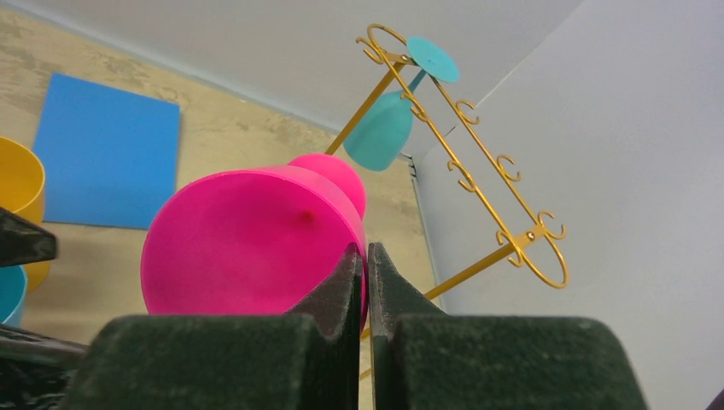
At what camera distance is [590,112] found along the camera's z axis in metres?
0.607

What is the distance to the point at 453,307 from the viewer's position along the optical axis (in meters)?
0.754

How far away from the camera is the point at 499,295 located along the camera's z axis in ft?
2.204

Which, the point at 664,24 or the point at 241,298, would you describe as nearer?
the point at 241,298

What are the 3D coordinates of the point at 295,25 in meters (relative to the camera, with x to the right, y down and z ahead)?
(-0.126, -0.319, 0.633)

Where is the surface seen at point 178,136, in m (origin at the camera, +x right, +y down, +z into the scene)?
(-0.295, -0.116, 0.569)

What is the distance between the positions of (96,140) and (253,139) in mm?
238

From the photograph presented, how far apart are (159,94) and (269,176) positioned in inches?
22.97

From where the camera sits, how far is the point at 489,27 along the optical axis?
686mm

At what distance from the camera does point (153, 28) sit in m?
0.606

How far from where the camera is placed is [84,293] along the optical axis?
0.410m

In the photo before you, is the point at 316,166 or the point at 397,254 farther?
the point at 397,254

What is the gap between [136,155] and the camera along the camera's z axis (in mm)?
519

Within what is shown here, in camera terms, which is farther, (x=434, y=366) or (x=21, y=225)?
(x=21, y=225)

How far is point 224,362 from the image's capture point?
3.2 cm

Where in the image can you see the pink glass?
[248,239]

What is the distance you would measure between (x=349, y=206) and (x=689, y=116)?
1.841ft

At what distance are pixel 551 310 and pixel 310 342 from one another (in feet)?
2.086
